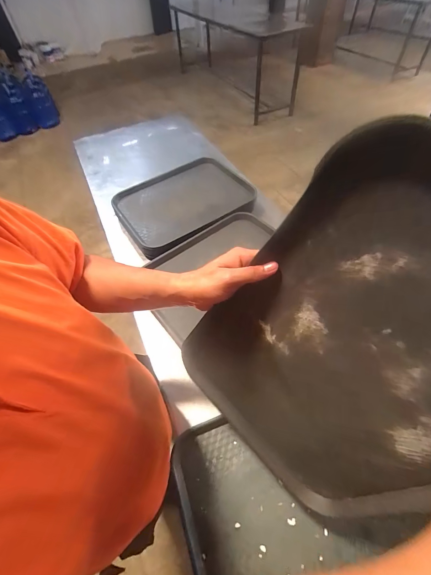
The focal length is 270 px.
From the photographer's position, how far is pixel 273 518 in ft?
1.514

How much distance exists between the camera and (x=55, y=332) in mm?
250

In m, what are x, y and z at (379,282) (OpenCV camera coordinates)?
(0.165, -0.005, 0.269)

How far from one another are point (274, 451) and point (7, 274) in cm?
43.4

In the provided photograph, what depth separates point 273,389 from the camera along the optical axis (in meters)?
0.403

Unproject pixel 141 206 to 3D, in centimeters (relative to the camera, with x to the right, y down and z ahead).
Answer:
(-25.4, -28.0, 91.8)

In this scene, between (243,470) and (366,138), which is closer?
(366,138)

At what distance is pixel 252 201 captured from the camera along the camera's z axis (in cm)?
89.8

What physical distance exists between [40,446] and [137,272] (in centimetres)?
23.0

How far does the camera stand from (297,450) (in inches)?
15.66

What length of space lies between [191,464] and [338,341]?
0.394 m

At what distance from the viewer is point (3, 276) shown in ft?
0.749

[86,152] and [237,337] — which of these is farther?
[86,152]

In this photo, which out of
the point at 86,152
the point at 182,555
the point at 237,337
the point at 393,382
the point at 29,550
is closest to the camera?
the point at 29,550

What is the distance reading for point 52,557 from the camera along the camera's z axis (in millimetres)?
202

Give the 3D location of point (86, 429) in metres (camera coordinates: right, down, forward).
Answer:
(-0.127, 0.139, 0.261)

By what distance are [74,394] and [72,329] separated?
2.49 inches

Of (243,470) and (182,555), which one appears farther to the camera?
(182,555)

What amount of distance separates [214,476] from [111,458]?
298 mm

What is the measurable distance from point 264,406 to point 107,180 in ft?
3.812

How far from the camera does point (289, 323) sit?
13.68 inches

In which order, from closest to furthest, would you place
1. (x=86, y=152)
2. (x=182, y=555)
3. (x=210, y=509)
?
(x=210, y=509) < (x=182, y=555) < (x=86, y=152)

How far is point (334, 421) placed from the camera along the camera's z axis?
35.9 centimetres
